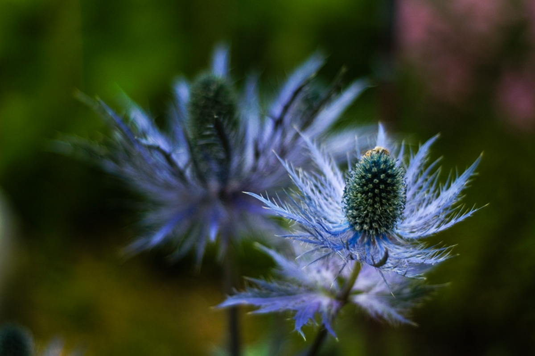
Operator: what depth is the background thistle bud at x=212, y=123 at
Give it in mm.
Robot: Depth: 279 mm.
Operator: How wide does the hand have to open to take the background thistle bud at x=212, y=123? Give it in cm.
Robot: Just about 1.8 cm.
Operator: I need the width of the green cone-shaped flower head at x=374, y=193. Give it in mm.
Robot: Around 19 mm, I'd say.
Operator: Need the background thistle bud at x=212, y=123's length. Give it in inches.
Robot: Probably 1.6 in.
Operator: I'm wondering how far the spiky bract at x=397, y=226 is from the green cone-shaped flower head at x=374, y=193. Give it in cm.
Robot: Close to 1.4 cm.
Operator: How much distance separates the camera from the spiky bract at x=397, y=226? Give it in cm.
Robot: About 24.3 cm.
